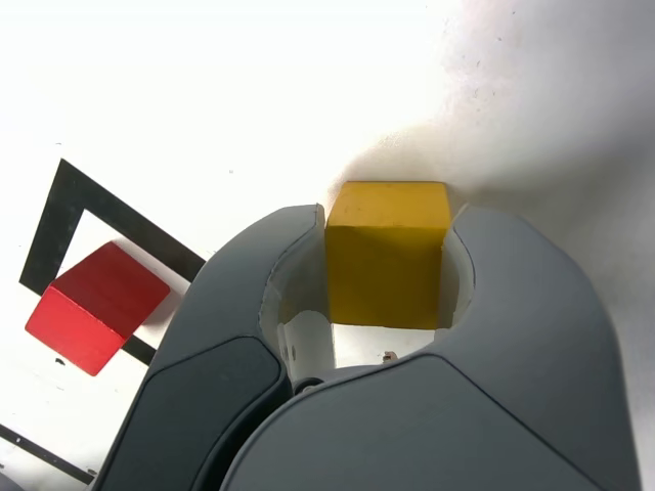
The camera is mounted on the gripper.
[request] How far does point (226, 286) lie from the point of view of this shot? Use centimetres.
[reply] 8.9 cm
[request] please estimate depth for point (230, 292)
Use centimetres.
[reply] 8.8 cm
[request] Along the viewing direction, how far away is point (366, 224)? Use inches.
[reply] 4.6 in
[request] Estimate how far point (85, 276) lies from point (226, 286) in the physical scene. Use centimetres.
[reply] 13.0 cm
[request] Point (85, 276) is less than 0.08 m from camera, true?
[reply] no
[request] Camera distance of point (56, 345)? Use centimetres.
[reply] 18.9 cm
